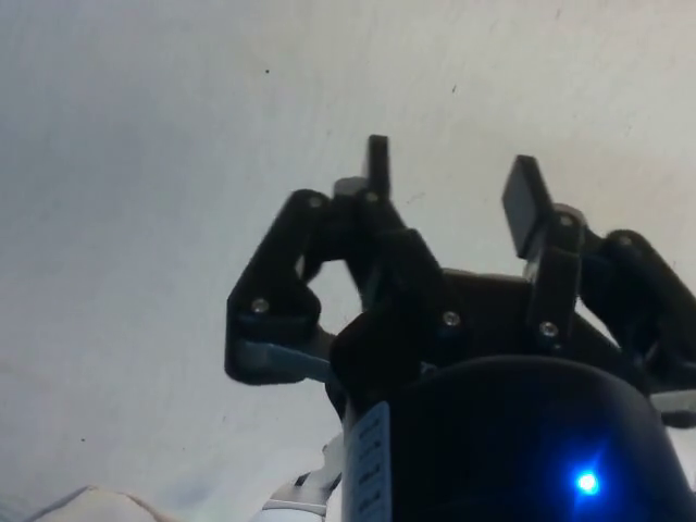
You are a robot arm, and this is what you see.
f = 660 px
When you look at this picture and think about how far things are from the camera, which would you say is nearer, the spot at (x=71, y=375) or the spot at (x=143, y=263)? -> The spot at (x=143, y=263).
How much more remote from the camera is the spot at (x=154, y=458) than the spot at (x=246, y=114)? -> Looks like 9.2 inches.
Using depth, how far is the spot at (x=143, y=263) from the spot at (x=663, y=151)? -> ~14.8 inches
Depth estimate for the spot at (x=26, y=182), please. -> Around 17.1 inches.
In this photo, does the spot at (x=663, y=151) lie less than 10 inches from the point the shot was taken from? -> nope
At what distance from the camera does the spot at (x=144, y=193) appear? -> Somewhere near 17.6 inches.
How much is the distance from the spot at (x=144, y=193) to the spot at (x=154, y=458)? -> That's roughly 12.3 inches.
